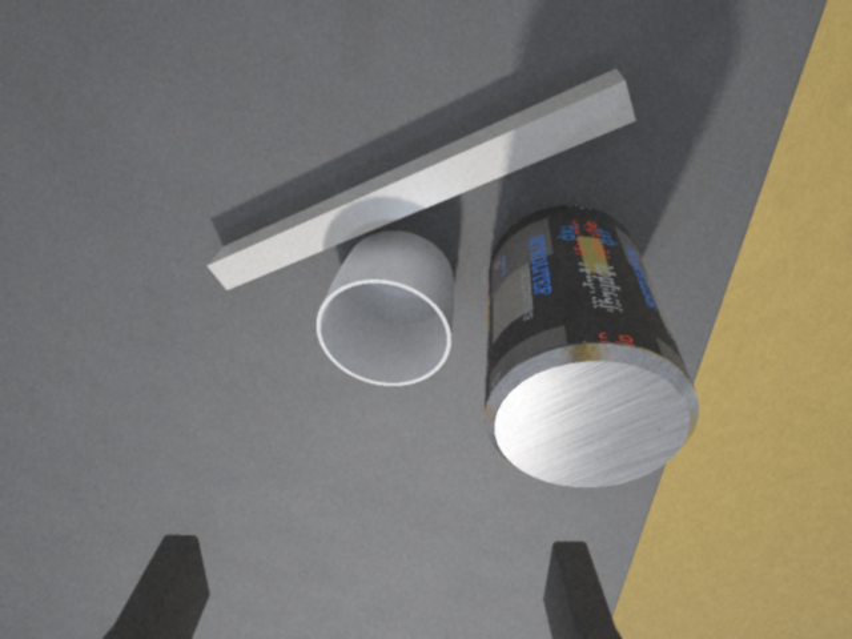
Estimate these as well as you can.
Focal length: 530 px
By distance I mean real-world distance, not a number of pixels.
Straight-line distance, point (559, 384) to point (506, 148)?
10.3 cm
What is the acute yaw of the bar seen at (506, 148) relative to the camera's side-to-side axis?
27 degrees
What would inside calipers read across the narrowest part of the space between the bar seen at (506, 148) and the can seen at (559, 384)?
2.9 cm
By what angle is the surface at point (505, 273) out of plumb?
0 degrees
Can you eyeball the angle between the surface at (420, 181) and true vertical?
89 degrees
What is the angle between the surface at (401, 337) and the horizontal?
87 degrees
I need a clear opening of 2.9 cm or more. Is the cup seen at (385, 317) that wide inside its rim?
Yes
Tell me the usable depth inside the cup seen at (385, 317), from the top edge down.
4.7 cm
